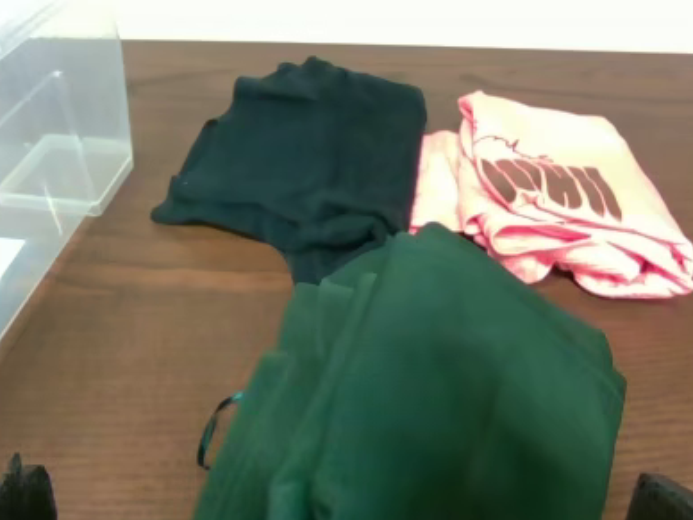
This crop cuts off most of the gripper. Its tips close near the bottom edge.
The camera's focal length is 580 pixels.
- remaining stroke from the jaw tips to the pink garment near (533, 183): 9.9 inches
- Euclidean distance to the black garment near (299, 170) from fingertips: 11.7 inches
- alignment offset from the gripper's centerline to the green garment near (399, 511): 0.7 inches to the right, then 2.1 inches down
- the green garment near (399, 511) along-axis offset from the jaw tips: 2.3 inches
